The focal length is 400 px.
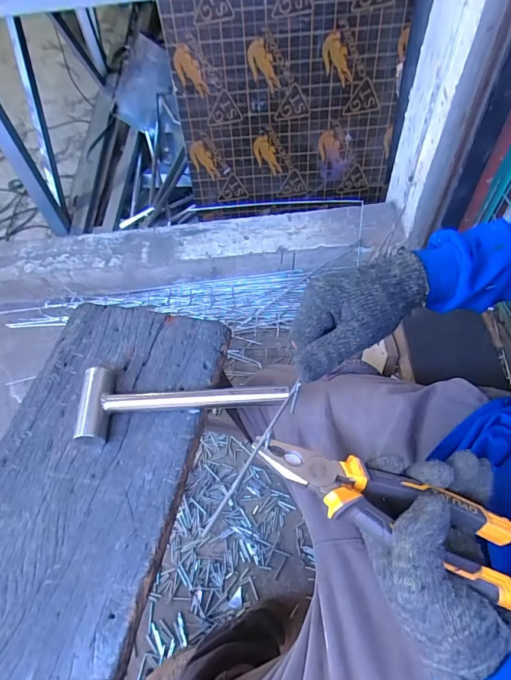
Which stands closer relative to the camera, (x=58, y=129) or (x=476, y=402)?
(x=476, y=402)

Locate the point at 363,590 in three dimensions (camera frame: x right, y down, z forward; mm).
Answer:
(101, 234, 360)

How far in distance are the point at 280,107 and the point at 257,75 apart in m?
0.090

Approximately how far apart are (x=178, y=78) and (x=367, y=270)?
2.912 ft

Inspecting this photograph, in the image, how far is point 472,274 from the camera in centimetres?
35.3

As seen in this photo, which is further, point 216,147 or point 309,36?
point 216,147

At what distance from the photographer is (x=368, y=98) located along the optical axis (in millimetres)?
1041

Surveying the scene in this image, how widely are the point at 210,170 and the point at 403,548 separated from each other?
3.616ft

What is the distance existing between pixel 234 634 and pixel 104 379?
16.10 inches

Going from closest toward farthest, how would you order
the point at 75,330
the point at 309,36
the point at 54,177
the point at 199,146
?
the point at 75,330 < the point at 309,36 < the point at 199,146 < the point at 54,177

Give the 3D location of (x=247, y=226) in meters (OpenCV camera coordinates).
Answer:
(-0.023, -0.311, 1.141)

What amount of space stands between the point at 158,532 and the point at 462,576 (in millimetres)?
306

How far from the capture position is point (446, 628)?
0.223 m

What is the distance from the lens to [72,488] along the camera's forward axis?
0.464 metres

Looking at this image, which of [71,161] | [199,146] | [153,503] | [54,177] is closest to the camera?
[153,503]

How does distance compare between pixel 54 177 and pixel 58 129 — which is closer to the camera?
pixel 54 177

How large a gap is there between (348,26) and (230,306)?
680 millimetres

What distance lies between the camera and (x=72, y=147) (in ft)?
6.985

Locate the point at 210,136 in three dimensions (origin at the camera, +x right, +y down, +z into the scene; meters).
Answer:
(-0.119, -0.529, 1.089)

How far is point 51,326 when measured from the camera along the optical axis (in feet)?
3.636

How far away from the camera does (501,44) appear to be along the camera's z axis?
66.0 centimetres

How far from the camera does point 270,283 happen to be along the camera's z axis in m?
1.115

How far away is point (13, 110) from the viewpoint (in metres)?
2.238
